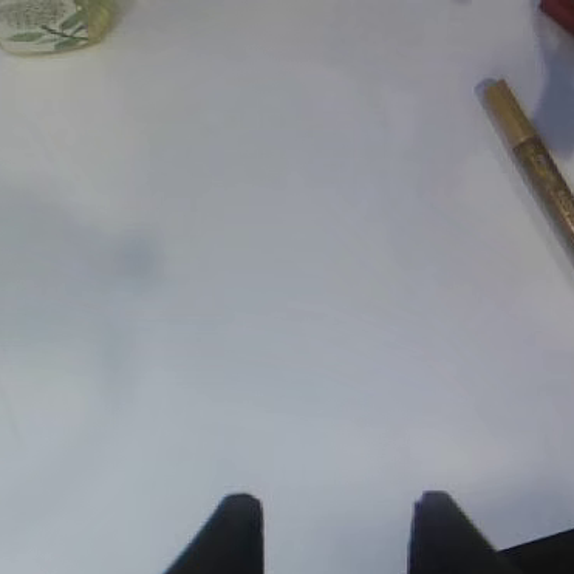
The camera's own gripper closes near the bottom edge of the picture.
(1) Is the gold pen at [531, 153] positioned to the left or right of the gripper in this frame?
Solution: right
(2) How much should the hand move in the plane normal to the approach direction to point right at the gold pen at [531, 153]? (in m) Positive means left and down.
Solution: (-0.098, -0.027)
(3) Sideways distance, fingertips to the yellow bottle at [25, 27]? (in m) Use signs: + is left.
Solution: +0.132
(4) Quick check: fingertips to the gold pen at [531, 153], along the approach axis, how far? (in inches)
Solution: 11.2
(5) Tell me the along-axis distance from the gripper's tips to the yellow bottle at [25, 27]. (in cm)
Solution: 25.3
